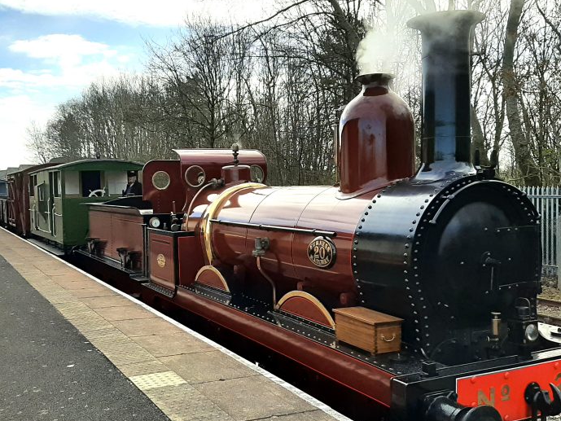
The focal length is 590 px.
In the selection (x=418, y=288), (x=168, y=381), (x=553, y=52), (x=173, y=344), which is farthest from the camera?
(x=553, y=52)

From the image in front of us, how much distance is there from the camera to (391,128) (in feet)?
13.9

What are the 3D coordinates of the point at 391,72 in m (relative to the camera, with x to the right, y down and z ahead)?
(0.88, -1.11, 4.77)

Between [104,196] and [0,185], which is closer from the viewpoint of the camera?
[104,196]

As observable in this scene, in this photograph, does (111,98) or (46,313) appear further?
(111,98)

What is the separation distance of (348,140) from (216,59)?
69.1 ft

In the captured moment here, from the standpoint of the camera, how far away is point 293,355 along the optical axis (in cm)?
430

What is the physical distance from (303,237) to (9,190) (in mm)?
20195

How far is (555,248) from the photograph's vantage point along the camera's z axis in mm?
10778

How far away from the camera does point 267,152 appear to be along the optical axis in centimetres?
2297

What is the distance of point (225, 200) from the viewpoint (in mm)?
6110

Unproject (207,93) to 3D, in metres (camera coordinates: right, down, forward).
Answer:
(-3.02, -4.81, 23.97)

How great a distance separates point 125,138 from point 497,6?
32222 mm

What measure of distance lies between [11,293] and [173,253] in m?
2.97

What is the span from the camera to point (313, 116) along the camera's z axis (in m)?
21.5

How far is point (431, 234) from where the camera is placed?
348cm

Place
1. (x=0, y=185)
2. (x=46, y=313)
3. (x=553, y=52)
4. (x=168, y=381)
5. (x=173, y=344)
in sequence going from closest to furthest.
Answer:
(x=168, y=381), (x=173, y=344), (x=46, y=313), (x=553, y=52), (x=0, y=185)

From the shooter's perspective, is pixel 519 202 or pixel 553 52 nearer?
pixel 519 202

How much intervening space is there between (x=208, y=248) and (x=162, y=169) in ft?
6.17

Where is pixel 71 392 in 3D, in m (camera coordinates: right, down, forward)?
(-1.47, 1.28, 4.05)

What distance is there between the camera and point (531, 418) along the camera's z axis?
3466mm

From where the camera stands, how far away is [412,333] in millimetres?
3631

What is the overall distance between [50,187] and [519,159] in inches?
417
